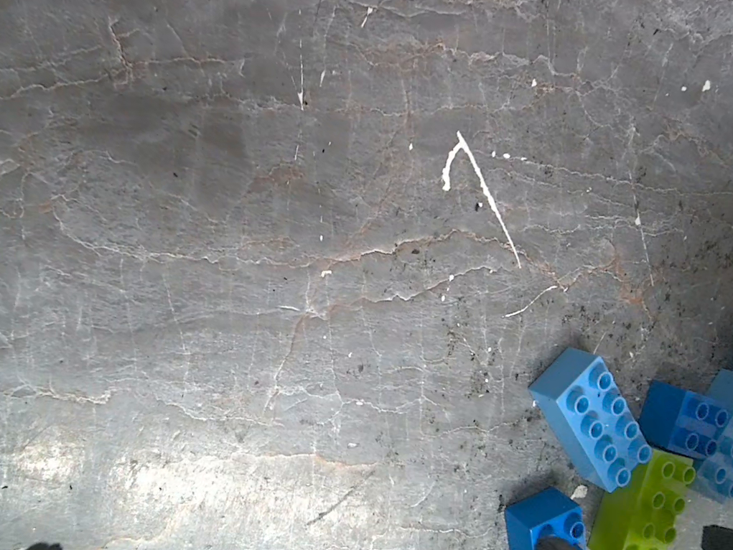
Suppose another picture is butted against this photo's right edge. Is the lime-green brick seen at <635, 525> nearer that shared border than the opposite edge? Answer in JSON.
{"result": "yes"}

To keep the blue square studded brick seen at <577, 393> in the shot while discarding one half, left or right, which half goes? Answer in JSON.
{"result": "left"}

Would taping a card over the left half of the image leave the lime-green brick seen at <635, 525> mostly uncovered? Answer in JSON.
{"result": "yes"}

